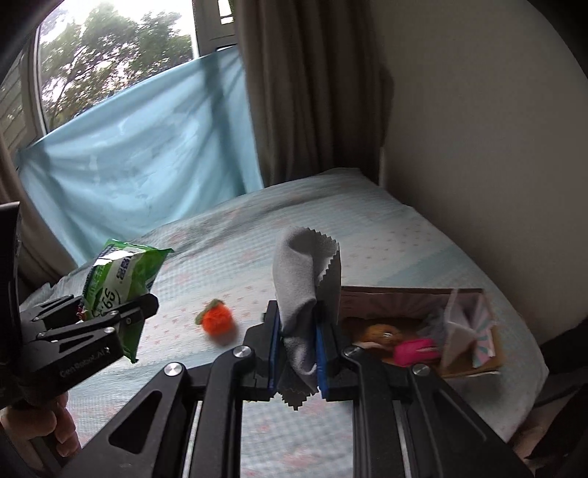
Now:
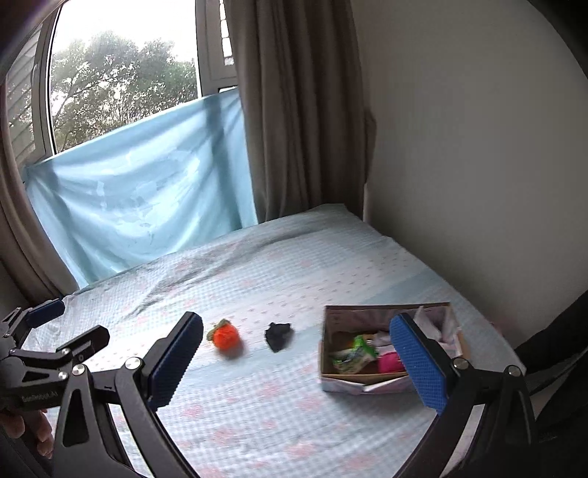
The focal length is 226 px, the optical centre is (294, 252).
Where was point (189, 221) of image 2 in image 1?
[188, 189]
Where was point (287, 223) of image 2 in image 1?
[295, 187]
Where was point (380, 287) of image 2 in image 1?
[402, 263]
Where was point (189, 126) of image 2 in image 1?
[185, 87]
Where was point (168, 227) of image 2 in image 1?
[166, 197]
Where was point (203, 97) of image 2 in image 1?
[200, 57]
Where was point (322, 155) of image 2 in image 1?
[334, 115]
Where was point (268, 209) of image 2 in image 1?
[273, 172]
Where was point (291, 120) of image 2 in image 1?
[297, 75]
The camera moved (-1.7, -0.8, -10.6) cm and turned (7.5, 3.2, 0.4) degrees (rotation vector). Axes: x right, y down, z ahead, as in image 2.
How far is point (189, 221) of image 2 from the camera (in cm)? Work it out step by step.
Same point in image 1: (188, 189)
Lens distortion: too large to triangulate
Depth ≈ 105.4 cm
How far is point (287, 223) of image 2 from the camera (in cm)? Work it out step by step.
Same point in image 1: (295, 187)
Lens distortion: small
With the camera's turn undone = (295, 187) rotated by (-7.5, -3.2, -0.4) degrees = (282, 218)
Shift in x = 282 - 287 = -5 px, too small to triangulate
Depth ≈ 90.0 cm
